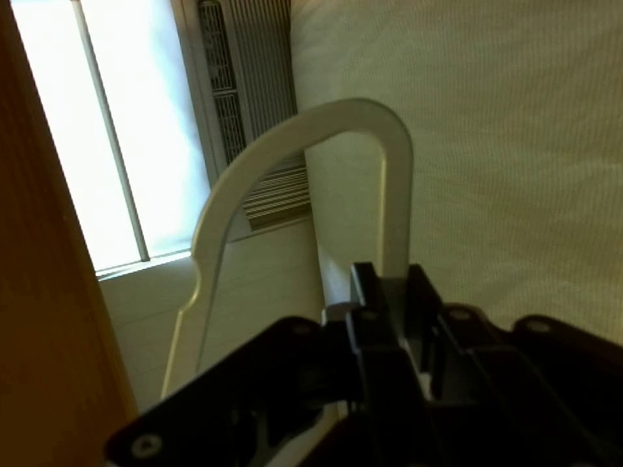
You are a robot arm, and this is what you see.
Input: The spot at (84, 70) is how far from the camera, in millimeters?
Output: roughly 1104 mm
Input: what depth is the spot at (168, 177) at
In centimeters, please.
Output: roughly 124.7 cm
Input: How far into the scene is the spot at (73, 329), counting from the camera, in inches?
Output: roughly 7.9 in
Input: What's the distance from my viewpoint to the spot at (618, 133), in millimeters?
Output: roughly 585 mm
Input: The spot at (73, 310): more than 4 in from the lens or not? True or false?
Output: true
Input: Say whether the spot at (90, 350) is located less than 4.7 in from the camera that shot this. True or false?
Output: false
